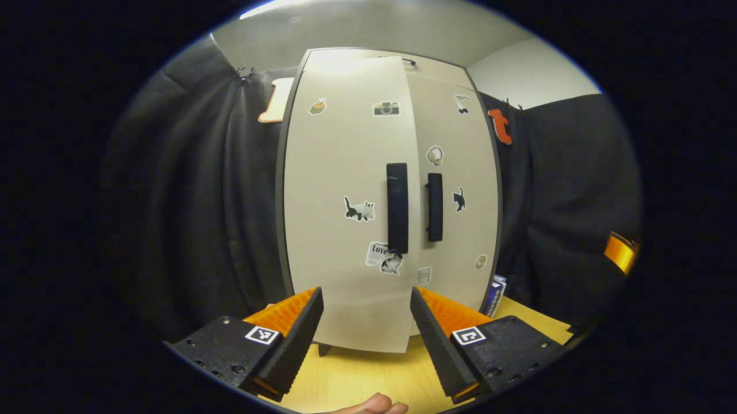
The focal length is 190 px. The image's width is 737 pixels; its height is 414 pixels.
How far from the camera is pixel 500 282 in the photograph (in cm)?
37.0

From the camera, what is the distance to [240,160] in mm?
609

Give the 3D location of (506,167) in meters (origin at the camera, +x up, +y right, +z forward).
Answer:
(0.260, 0.724, 0.737)

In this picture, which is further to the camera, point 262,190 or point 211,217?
point 262,190

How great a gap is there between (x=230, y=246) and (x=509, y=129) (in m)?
1.520

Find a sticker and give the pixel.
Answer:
[378, 253]

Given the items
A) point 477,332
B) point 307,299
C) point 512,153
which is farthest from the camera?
point 512,153

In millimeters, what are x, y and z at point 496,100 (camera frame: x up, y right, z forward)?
(732, 750, 678)

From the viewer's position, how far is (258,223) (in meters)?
0.659

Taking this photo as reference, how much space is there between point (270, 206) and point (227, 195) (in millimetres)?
195

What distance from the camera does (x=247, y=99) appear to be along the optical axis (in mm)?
580

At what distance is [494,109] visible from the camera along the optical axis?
0.687 m

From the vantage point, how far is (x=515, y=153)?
0.728m

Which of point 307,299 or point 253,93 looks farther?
point 253,93

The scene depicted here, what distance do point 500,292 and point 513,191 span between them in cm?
68.6

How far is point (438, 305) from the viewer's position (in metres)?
0.109

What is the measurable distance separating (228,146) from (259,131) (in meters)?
0.157

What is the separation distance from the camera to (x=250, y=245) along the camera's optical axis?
64.4 centimetres
